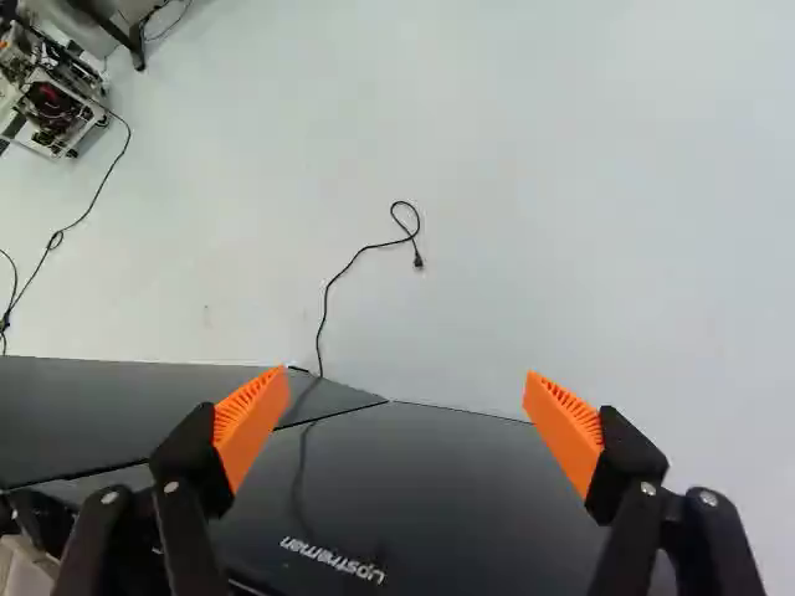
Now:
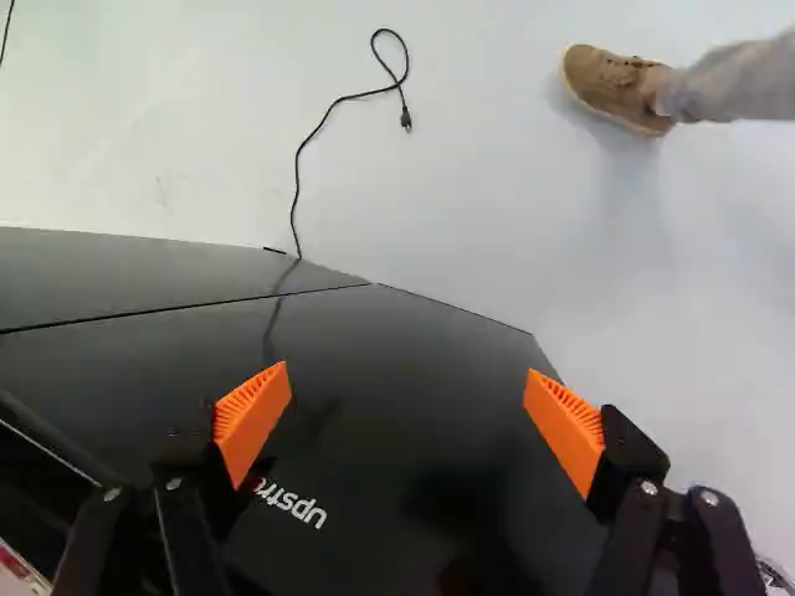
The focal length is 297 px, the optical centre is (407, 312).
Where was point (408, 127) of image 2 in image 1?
[420, 267]
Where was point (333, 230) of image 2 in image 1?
[354, 351]
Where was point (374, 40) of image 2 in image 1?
[393, 208]
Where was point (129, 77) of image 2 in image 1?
[198, 231]
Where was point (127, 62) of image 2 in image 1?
[198, 220]
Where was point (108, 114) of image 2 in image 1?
[174, 257]
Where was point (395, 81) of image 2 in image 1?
[409, 235]
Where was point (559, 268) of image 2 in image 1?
[567, 385]
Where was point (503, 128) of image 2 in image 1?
[499, 267]
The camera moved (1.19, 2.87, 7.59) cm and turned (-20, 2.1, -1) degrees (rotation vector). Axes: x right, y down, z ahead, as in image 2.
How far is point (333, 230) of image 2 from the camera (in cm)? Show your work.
Match in image 1: (354, 351)
Lens distortion: small
Without the rotation = (354, 351) rotated by (20, -2.1, 1) degrees = (342, 245)
Shift in y = 245 - 230 = 15 px
Pixels from centre = 245 - 312 = -67 px
Depth = (focal length · move down - pixels from centre · move ahead) / shift = (297 · 2.87 - (-67) · 7.59) / 15 = (852.39 - (-508.53)) / 15 = 1360.92 / 15 = 90.7 cm
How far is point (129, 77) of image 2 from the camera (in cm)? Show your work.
Match in image 1: (198, 231)
Lens distortion: too large to triangulate
Depth by eye ≈ 105.3 cm
